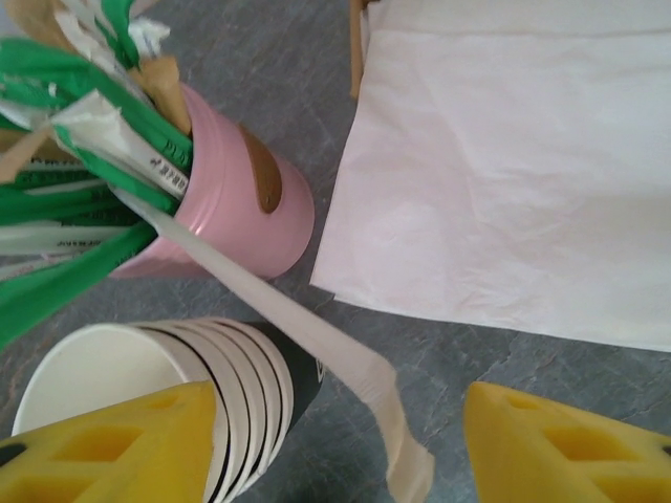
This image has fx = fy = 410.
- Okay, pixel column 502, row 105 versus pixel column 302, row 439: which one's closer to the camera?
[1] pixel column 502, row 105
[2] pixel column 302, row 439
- 1
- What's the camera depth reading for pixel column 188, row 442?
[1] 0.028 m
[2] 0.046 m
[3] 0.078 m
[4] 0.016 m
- 3
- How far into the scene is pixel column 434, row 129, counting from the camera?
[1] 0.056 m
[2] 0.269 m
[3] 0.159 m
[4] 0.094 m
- 2
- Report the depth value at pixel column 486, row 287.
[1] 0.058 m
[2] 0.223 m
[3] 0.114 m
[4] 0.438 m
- 2
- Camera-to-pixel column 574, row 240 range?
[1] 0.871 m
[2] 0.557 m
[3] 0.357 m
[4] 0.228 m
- 4
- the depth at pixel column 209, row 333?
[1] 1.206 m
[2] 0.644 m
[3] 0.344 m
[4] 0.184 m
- 4
